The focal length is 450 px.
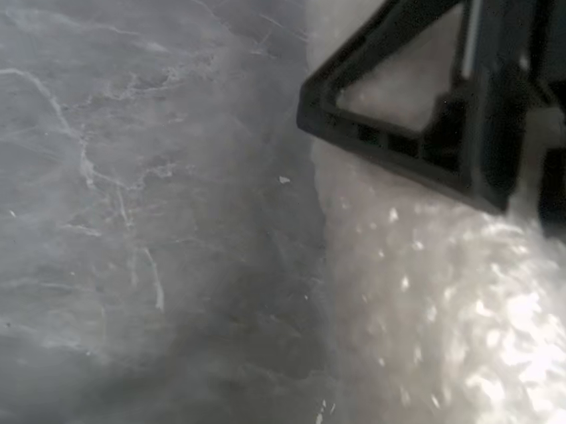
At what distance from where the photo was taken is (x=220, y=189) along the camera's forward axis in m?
0.22

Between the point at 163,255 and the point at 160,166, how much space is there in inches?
1.64

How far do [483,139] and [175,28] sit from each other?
0.20 meters

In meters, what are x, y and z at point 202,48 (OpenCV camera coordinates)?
(-0.043, -0.081, 0.253)

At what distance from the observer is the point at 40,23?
222mm

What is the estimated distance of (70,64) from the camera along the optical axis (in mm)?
219

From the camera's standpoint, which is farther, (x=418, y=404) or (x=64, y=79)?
(x=64, y=79)

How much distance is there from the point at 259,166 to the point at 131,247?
0.08 metres

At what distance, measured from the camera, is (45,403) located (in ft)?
0.52

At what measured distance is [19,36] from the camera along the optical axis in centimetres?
21.5

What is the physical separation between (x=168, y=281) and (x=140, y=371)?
3.7 centimetres

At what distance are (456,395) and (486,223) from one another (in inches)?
1.64

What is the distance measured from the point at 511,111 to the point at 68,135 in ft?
0.58

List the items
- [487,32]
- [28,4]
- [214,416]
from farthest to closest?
[28,4] → [214,416] → [487,32]

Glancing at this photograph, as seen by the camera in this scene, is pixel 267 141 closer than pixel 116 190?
No

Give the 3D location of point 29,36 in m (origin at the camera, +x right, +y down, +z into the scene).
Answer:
(-0.115, -0.073, 0.217)

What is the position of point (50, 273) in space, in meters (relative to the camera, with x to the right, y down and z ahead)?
(-0.092, 0.024, 0.178)

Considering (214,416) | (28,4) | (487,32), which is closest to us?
(487,32)

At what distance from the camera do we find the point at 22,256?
0.579 feet

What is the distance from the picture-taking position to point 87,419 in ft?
0.53

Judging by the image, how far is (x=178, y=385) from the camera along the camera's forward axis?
0.18 metres

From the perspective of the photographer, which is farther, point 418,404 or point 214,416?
point 214,416

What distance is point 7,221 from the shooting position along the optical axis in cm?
18.0
